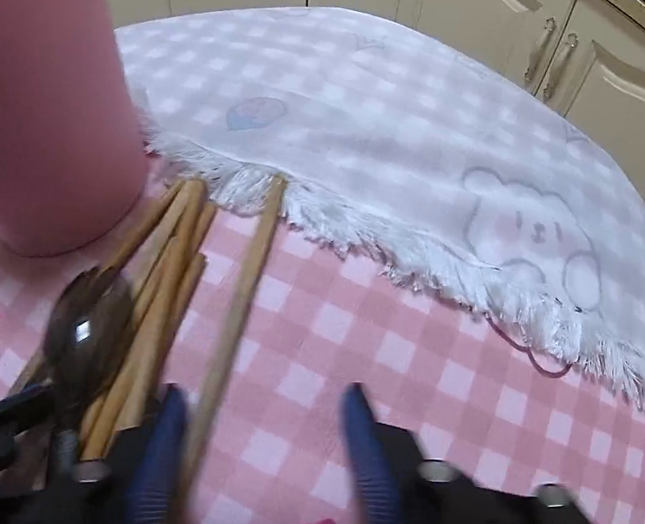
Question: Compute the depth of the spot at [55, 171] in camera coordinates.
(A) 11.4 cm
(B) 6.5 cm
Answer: (A) 11.4 cm

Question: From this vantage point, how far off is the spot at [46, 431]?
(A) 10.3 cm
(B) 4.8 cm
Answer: (A) 10.3 cm

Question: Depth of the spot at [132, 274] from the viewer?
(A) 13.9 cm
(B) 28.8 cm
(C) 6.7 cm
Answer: (A) 13.9 cm

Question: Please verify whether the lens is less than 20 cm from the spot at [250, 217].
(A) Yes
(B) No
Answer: (A) Yes

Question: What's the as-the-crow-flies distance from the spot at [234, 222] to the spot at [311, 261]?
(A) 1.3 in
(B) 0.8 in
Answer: (A) 1.3 in

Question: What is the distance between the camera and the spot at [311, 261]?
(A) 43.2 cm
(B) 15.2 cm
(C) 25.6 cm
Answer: (B) 15.2 cm

